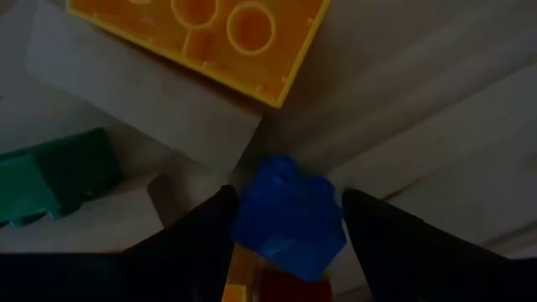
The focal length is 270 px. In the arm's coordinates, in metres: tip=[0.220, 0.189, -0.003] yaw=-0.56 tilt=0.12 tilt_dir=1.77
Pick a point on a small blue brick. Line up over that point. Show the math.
Small blue brick: at (289, 213)
Going straight down, the gripper lands at: (295, 200)
Offset right in the image ≈ -0.001 m
Offset up in the image ≈ 0.006 m (measured parallel to the ground, though from here the point appears below the landing spot)
Image right, in the arm's axes = (cos(yaw), sin(yaw)) = (cos(-0.56), sin(-0.56)) = (0.847, -0.531)
Image up, in the arm's axes = (-sin(yaw), cos(yaw)) = (0.531, 0.847)
Move = offset right * image right + offset up * image up = -0.001 * (0.847, -0.531) + 0.006 * (0.531, 0.847) = (0.002, 0.006) m
New position = tip + move = (0.220, 0.189) + (0.002, 0.006) = (0.222, 0.195) m
Distance to move = sqrt(0.002^2 + 0.006^2) = 0.006 m
Lined up already (within 0.02 m)? 0.006 < 0.02, so yes
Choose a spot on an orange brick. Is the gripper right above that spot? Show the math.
Orange brick: at (202, 34)
Going straight down, the gripper lands at: (295, 200)
Offset right in the image ≈ -0.026 m
Offset up in the image ≈ 0.059 m
Image right, in the arm's axes = (cos(yaw), sin(yaw)) = (cos(-0.56), sin(-0.56)) = (0.847, -0.531)
Image up, in the arm's axes = (-sin(yaw), cos(yaw)) = (0.531, 0.847)
Move = offset right * image right + offset up * image up = -0.026 * (0.847, -0.531) + 0.059 * (0.531, 0.847) = (0.009, 0.064) m
New position = tip + move = (0.220, 0.189) + (0.009, 0.064) = (0.229, 0.253) m
Distance to move = sqrt(0.009^2 + 0.064^2) = 0.065 m
Lined up (within 0.02 m)? 0.065 >= 0.02, so no
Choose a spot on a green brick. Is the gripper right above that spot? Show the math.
Green brick: at (50, 177)
Going straight down, the gripper lands at: (295, 200)
Offset right in the image ≈ -0.076 m
Offset up in the image ≈ 0.018 m
Image right, in the arm's axes = (cos(yaw), sin(yaw)) = (cos(-0.56), sin(-0.56)) = (0.847, -0.531)
Image up, in the arm's axes = (-sin(yaw), cos(yaw)) = (0.531, 0.847)
Move = offset right * image right + offset up * image up = -0.076 * (0.847, -0.531) + 0.018 * (0.531, 0.847) = (-0.055, 0.056) m
New position = tip + move = (0.220, 0.189) + (-0.055, 0.056) = (0.165, 0.245) m
Distance to move = sqrt((-0.055)^2 + 0.056^2) = 0.078 m
Lined up (within 0.02 m)? 0.078 >= 0.02, so no
